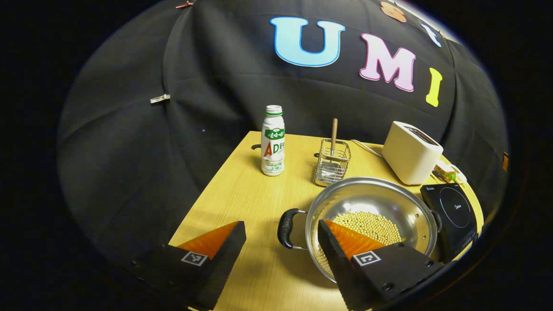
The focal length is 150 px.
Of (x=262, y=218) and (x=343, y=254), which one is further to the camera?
(x=262, y=218)

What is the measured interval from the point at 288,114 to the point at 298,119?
5.5 cm

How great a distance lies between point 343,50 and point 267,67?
352 mm

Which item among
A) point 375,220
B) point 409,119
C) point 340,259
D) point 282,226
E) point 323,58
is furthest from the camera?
point 409,119

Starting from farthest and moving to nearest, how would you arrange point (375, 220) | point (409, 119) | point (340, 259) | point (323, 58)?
point (409, 119) > point (323, 58) > point (375, 220) > point (340, 259)

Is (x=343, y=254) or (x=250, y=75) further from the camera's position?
(x=250, y=75)

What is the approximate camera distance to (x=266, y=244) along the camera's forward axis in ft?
0.741

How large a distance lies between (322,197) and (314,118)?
1.771 feet

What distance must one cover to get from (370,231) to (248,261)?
0.240 metres

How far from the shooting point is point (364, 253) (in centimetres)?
6.4

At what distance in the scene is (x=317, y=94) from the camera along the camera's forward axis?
24.35 inches

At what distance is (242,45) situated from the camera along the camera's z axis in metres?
0.469

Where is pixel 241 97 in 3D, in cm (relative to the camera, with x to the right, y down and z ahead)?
(-15.5, -28.1, 60.5)

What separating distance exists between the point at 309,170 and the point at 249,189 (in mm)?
182

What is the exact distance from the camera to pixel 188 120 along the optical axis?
59.4cm

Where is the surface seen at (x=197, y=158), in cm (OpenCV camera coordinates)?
(-37.9, 1.8, 65.9)

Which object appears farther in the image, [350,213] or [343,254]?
[350,213]

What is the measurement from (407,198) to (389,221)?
0.070 meters

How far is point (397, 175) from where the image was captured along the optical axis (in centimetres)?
39.3

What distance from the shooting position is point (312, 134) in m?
0.743

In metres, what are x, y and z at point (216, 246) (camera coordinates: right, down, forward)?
(-0.047, 0.077, 0.089)

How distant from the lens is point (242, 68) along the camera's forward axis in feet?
1.745

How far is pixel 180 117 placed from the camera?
564 millimetres
